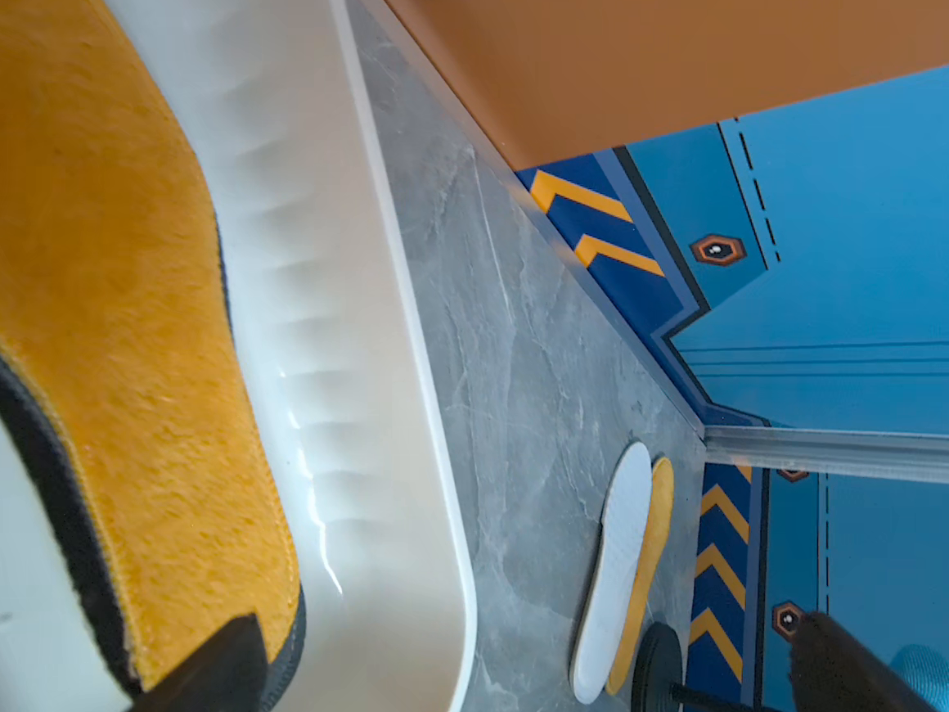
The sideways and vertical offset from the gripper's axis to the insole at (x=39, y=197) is 13.6 centimeters left and 5.1 centimeters up.
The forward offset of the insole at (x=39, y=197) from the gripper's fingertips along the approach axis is 8.9 centimeters.
